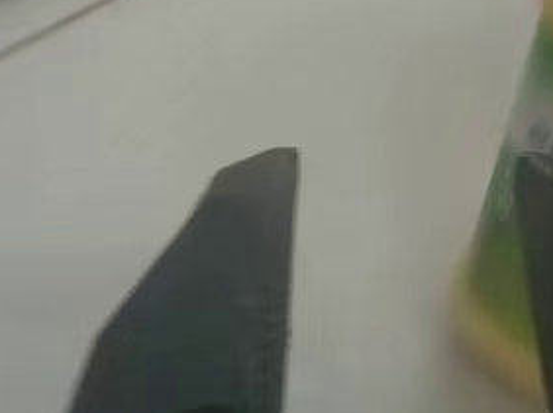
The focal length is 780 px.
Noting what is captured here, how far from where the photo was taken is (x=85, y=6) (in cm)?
27.1

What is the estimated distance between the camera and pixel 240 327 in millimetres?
68

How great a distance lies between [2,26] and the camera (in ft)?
0.863

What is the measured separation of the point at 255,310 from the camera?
0.228 ft

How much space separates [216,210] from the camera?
0.265 ft

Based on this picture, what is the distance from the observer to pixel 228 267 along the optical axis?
2.88 inches

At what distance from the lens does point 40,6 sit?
27.0 cm
